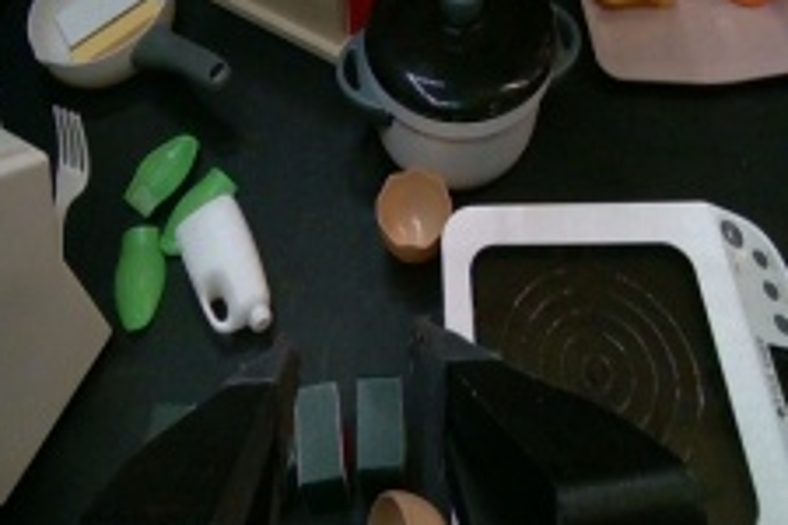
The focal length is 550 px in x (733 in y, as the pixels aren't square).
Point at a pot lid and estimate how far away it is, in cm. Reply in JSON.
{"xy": [457, 50], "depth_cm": 29.1}
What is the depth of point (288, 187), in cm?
35.2
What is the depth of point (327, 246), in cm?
33.1
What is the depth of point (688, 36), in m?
0.36
